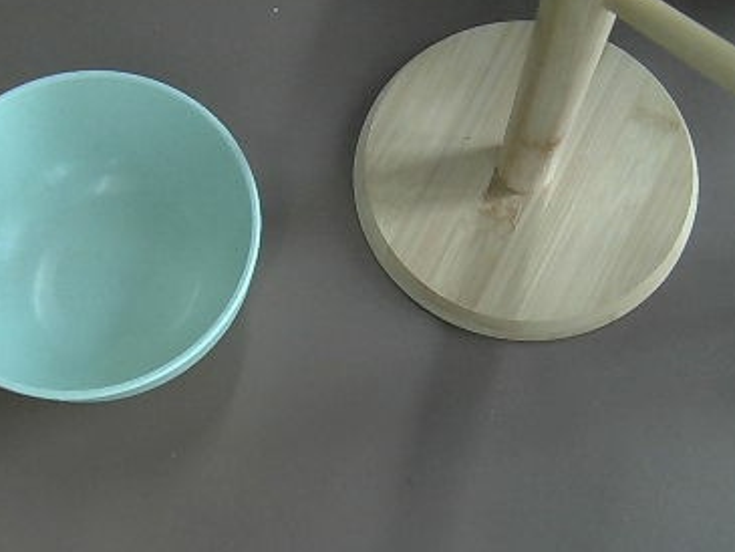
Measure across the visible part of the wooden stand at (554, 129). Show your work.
Real span ≈ 14.1 cm
Edge pixels: (462, 32), (677, 259)
Span in pixels = √((677 - 462)² + (259 - 32)²) = 313 px
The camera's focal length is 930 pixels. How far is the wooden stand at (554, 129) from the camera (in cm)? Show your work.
Depth = focal length · real span / span in pixels = 930 · 14.1 / 313 = 41.9 cm
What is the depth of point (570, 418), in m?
0.390
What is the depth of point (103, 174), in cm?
39.5
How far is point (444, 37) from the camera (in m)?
0.436
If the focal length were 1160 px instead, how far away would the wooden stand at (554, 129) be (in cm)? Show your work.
Depth = focal length · real span / span in pixels = 1160 · 14.1 / 313 = 52.3 cm
